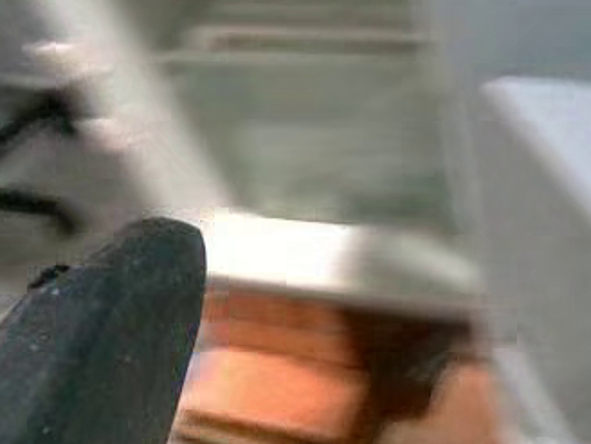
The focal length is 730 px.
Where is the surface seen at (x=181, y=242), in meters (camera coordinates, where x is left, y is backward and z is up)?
(0.014, -0.097, -0.003)

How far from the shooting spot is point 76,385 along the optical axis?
6.6 centimetres

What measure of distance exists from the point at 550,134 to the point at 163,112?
499 millimetres

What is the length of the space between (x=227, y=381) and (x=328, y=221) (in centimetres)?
25.9

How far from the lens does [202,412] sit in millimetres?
910

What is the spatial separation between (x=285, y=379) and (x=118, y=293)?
2.767 ft

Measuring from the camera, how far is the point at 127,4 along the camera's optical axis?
649mm

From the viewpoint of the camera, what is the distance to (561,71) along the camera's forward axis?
285mm

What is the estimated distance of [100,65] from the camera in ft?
2.08

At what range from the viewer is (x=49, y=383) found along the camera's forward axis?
0.07 metres

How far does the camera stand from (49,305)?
7.3 cm

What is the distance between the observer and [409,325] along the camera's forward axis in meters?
0.94

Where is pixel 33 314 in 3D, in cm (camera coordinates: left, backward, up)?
(2.4, -7.3, -0.9)

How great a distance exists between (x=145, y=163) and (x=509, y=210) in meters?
0.44

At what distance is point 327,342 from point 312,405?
0.247 ft

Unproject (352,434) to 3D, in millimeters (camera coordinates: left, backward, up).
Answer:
(-68, -863, -249)

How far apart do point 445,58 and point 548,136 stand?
2.23 inches

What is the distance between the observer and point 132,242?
0.292ft
